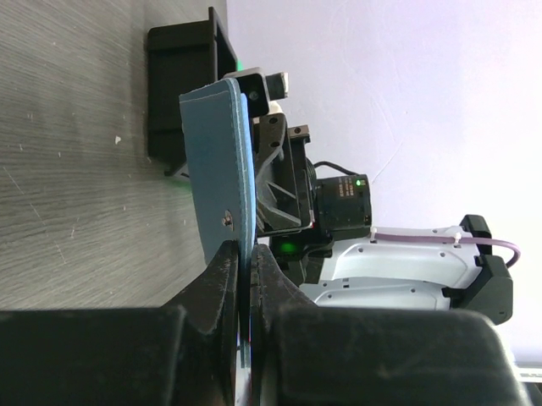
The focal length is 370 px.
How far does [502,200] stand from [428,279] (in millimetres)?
459

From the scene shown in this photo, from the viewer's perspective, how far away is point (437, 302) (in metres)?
0.475

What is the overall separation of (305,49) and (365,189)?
1.795 feet

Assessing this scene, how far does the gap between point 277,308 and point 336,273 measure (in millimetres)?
371

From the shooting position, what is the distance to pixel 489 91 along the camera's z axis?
0.770 metres

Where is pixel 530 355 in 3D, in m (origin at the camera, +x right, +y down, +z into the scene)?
(0.544, 0.322, 0.796)

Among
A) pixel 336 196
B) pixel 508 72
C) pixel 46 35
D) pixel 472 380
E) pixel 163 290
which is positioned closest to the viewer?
pixel 472 380

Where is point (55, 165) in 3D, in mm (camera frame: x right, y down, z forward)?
(-149, -26, 242)

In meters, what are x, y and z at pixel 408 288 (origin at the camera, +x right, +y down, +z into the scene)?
(0.176, 0.111, 0.480)

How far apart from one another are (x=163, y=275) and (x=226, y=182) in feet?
1.031

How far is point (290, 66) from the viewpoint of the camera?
0.818 meters

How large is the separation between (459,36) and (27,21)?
803 mm

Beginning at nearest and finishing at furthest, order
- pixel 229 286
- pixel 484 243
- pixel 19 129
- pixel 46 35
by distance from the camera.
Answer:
pixel 229 286, pixel 19 129, pixel 46 35, pixel 484 243

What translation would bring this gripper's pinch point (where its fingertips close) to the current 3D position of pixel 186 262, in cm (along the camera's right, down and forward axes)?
(-10.4, 6.3, 34.6)

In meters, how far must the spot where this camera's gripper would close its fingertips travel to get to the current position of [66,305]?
0.173

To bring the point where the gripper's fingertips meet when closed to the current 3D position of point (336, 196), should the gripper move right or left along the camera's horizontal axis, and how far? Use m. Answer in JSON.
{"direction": "right", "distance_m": 0.078}

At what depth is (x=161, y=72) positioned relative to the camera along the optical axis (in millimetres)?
390

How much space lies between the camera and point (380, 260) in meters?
0.428

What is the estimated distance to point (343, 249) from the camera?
1.395ft

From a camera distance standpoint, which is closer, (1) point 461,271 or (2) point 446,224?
(1) point 461,271

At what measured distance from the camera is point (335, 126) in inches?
32.15

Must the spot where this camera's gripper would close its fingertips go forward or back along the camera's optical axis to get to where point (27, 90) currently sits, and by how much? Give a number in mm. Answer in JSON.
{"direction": "forward", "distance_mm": 71}

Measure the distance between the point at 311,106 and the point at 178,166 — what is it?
0.512m

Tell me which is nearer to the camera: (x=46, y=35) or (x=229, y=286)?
(x=229, y=286)

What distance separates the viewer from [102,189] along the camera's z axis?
300 millimetres

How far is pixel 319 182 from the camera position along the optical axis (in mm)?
385

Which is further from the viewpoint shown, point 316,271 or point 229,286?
point 316,271
